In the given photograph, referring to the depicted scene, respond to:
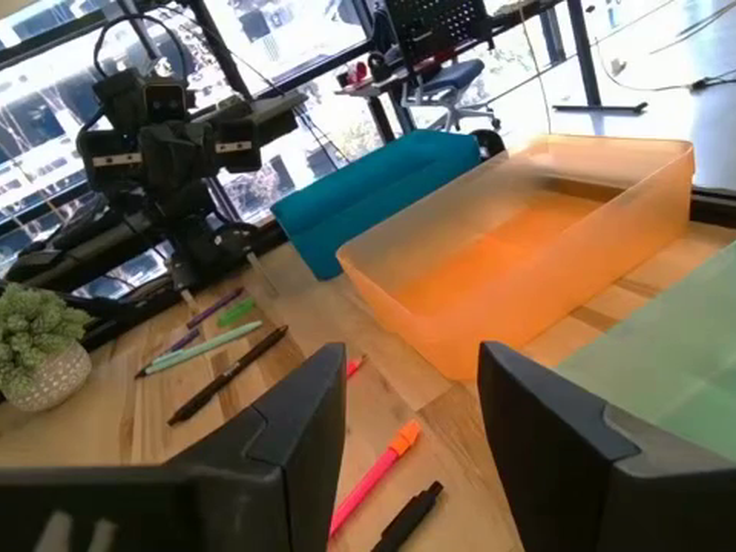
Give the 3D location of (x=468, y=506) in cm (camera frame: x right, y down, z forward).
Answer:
(5.5, 12.7, 27.1)

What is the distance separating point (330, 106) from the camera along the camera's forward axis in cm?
309.3

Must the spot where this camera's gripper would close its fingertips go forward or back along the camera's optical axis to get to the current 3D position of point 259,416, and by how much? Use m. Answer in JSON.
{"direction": "back", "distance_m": 0.039}

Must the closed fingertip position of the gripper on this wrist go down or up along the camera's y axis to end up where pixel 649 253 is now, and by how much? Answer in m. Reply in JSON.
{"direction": "up", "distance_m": 0.036}

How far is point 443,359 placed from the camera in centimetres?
34.5

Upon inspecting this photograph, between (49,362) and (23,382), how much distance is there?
0.032 meters

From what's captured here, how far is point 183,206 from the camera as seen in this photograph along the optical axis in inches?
27.11

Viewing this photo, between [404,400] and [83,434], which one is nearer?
[404,400]

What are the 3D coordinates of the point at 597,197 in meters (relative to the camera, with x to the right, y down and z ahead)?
(0.226, -0.078, 0.485)

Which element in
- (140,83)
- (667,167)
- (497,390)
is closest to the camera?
(497,390)

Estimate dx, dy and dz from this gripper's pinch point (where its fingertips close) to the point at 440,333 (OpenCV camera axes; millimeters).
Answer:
(36, 19, 214)

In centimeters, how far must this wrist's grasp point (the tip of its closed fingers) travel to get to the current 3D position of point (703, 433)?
22.3

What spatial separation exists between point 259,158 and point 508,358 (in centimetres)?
57.6

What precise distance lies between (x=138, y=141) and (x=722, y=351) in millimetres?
548

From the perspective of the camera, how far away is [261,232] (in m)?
0.779

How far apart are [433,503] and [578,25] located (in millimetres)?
3586

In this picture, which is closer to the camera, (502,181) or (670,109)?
(502,181)

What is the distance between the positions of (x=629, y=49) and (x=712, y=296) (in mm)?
3920

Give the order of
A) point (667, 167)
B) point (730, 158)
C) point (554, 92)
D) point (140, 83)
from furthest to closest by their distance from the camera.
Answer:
1. point (554, 92)
2. point (730, 158)
3. point (140, 83)
4. point (667, 167)

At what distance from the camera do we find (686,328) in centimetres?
26.2

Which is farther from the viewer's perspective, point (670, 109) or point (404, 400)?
point (670, 109)

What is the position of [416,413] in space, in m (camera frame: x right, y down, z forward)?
(0.034, 0.096, 0.348)

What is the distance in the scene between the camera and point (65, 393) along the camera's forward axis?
588 mm

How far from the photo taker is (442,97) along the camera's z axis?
10.471 ft

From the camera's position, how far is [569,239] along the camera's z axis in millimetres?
339

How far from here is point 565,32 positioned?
3340 millimetres

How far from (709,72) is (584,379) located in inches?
138.95
